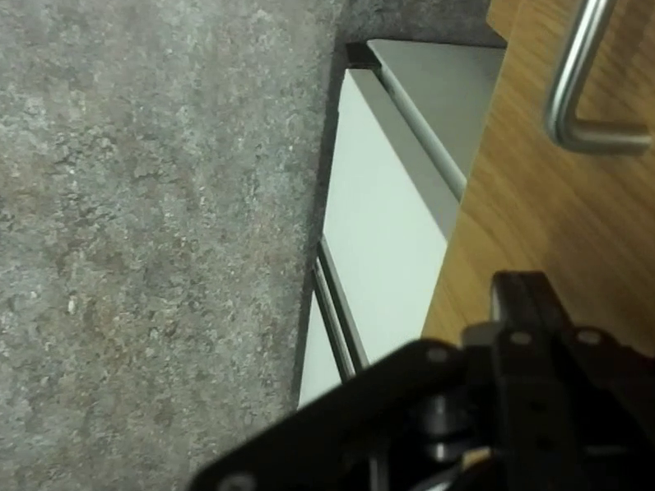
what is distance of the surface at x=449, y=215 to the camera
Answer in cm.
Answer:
Roughly 56.2 centimetres.
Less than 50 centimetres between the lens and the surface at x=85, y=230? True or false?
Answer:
False.
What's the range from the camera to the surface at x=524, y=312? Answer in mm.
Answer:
Roughly 137 millimetres.
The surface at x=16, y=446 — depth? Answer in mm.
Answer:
Roughly 1341 millimetres.
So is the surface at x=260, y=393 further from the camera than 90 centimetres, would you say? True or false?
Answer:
True.
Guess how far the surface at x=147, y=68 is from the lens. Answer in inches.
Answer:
Roughly 35.7 inches.
